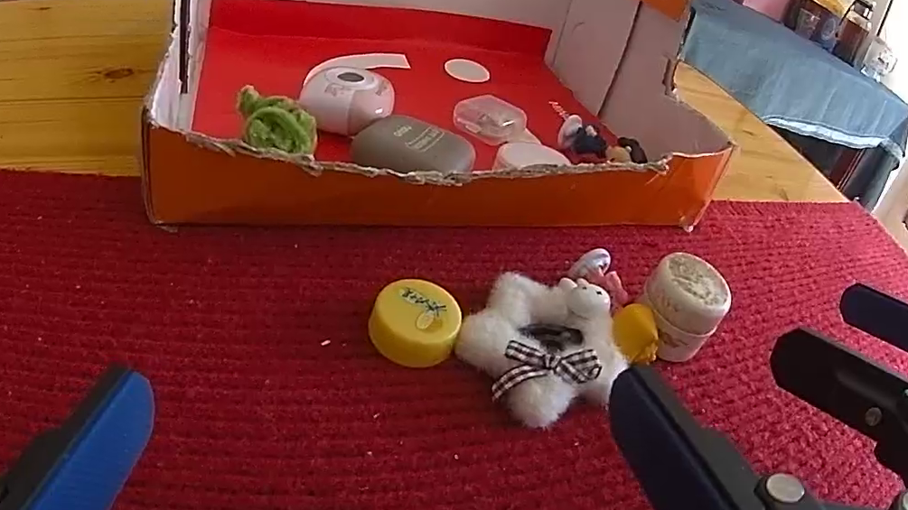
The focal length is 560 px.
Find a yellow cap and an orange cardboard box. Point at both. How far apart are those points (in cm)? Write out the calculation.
Yellow cap: at (416, 322), depth ≈ 17.7 cm
Orange cardboard box: at (425, 203), depth ≈ 21.3 cm
Difference across the image ≈ 3.9 cm
Depth difference = 21.3 − 17.7 = 3.6 cm
Total distance = √(difference across the image² + depth difference²) = √(3.9² + 3.6²) = 5.3 cm
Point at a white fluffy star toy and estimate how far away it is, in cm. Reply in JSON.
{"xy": [538, 354], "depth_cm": 17.1}
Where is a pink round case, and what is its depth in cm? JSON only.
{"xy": [348, 99], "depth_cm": 26.2}
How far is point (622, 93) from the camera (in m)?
0.344
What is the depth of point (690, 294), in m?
0.184
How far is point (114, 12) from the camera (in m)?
0.390
